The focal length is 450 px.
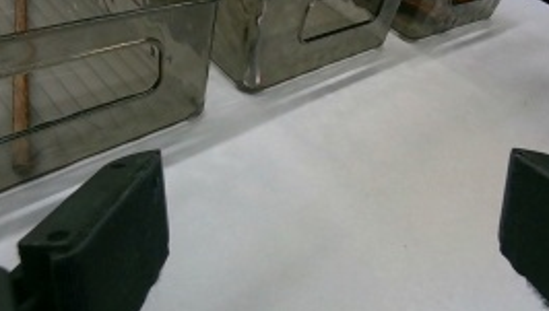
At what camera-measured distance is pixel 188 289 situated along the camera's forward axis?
0.191 meters

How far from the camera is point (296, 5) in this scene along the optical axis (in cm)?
25.6

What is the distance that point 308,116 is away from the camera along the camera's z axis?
286 mm

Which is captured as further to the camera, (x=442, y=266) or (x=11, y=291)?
(x=442, y=266)

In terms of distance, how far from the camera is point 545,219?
80 millimetres

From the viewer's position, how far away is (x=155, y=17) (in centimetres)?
19.6

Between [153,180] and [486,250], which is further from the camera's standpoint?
[486,250]

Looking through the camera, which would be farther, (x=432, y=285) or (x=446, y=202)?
(x=446, y=202)

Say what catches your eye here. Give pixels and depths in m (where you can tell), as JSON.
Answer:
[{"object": "smoky clear plastic bin", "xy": [79, 27]}, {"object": "white tabletop", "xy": [399, 151], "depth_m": 0.279}]

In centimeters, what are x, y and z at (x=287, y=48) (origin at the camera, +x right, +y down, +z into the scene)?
(0.9, -6.7, 27.9)

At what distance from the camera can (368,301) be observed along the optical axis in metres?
0.202

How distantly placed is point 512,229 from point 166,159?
183mm

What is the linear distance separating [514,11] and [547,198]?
1.658 ft

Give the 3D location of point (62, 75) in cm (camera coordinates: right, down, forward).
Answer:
(-12.1, -4.6, 26.2)

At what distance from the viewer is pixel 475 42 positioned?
0.414 meters

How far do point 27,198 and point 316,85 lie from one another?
188mm

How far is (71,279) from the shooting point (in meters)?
0.065

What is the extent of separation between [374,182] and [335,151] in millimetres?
30
